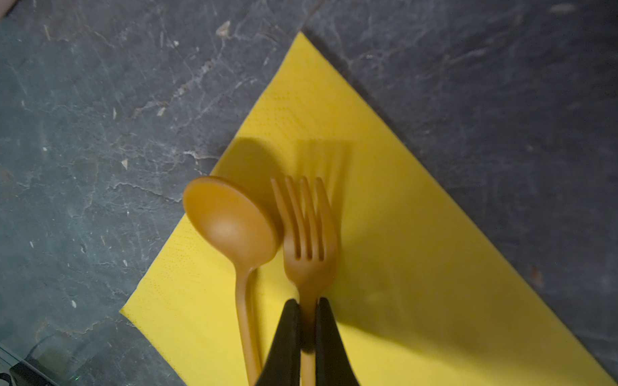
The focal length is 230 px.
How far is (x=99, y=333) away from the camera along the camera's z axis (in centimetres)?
19.7

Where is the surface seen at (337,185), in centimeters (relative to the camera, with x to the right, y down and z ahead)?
(1.0, -0.3, 8.2)

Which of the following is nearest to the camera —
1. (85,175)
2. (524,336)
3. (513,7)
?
(513,7)

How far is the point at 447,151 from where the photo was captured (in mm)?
69

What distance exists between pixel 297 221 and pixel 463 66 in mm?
68

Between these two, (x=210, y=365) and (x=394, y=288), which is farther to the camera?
(x=210, y=365)

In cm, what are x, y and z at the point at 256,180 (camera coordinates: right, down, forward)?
(-2.2, -0.5, 9.4)

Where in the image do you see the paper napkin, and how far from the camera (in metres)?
(393, 238), 0.081 metres

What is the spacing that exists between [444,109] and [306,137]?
0.044 metres

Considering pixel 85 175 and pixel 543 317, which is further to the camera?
pixel 85 175

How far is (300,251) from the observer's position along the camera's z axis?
90 mm

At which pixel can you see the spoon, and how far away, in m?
(232, 220), 0.090 m

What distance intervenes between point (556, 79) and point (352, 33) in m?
0.054

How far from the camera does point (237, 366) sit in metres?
0.136

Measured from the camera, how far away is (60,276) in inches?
7.61

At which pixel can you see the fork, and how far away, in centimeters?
[307, 238], 8.8 centimeters

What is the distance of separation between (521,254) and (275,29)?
104 mm

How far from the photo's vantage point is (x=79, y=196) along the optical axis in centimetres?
14.8

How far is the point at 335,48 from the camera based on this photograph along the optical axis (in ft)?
0.232

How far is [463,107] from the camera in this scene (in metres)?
0.064
